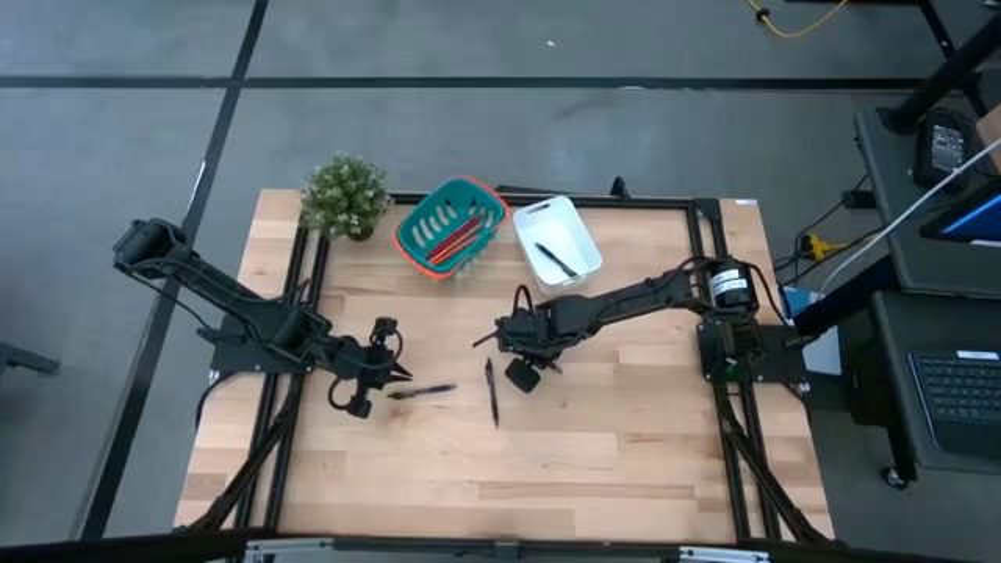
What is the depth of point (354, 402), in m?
0.871
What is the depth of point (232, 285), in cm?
76.1
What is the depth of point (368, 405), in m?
0.863
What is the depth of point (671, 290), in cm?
70.4
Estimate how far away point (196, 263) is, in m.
0.739
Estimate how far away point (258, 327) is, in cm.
77.0
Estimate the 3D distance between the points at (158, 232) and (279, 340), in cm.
24.5
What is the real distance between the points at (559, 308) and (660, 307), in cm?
16.9
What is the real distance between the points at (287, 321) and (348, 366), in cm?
12.4
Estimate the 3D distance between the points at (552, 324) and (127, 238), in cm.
66.3
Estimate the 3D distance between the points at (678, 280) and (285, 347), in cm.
60.5
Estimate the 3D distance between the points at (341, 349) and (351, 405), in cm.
15.7
